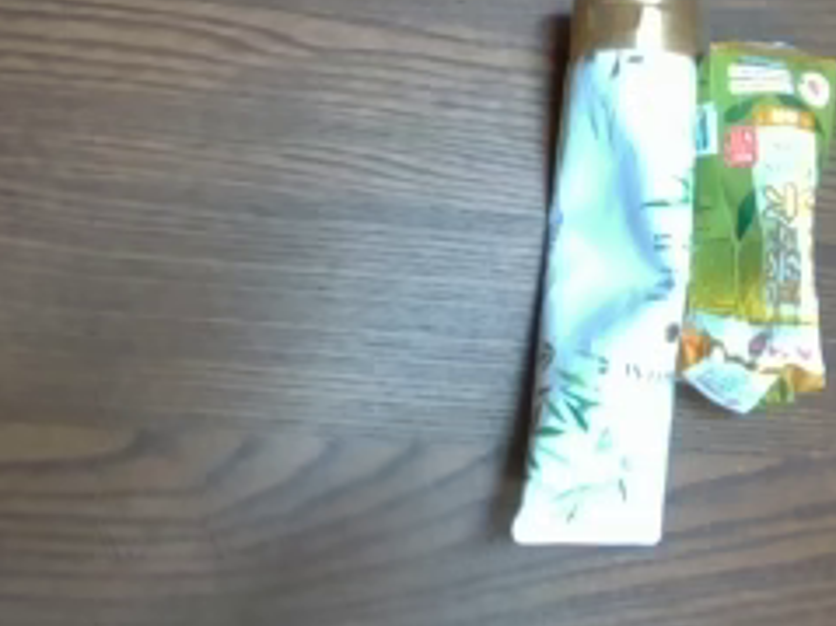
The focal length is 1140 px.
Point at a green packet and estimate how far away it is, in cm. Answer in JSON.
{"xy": [764, 85], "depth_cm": 43.2}
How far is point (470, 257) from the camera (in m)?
0.45
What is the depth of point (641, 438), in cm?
41.6
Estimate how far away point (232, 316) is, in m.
0.43
